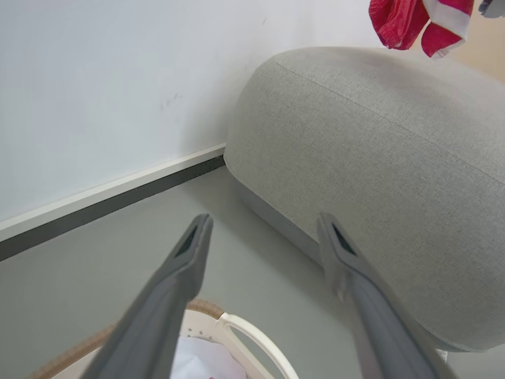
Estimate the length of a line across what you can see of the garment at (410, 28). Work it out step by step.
Physical span ≈ 12.3 cm
Opposite edges: (374, 28), (467, 28)
Span in the image = 467 − 374 = 93 px
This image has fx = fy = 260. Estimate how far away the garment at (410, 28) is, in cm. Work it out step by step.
Distance = focal length × physical span / span in the image = 260 × 12.3 / 93 = 34.4 cm
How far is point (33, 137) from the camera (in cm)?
33.0
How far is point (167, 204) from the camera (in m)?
0.555
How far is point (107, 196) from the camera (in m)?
0.461
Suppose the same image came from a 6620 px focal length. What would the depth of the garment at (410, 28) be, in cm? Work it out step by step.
Distance = focal length × physical span / span in the image = 6620 × 12.3 / 93 = 875.5 cm
